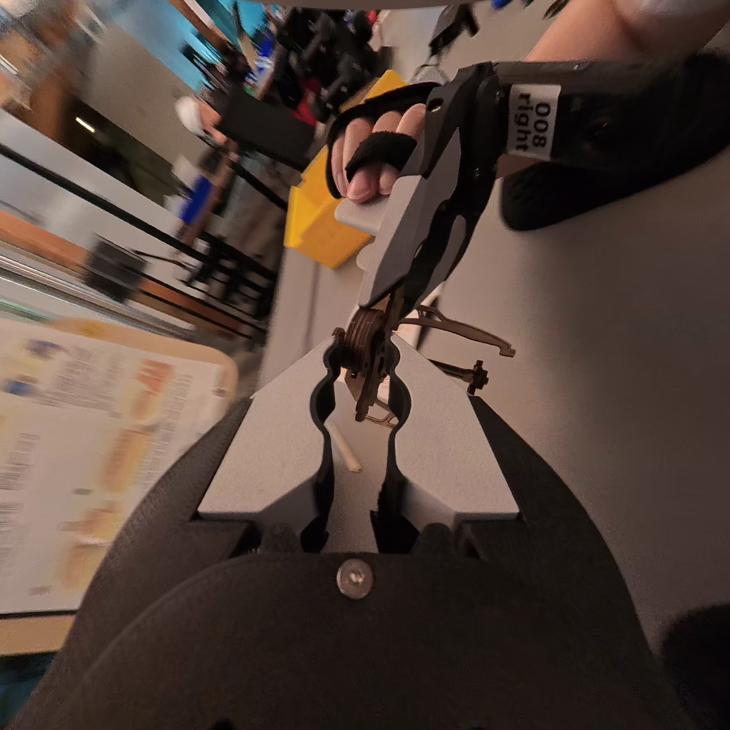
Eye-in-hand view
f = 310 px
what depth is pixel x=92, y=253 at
It's roughly 184.9 cm from the lens.
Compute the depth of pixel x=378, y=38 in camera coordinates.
The depth is 105.3 cm.
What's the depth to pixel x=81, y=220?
Estimated at 418.0 cm.
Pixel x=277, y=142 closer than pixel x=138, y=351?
no
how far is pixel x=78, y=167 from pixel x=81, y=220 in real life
The distance is about 89.6 cm.
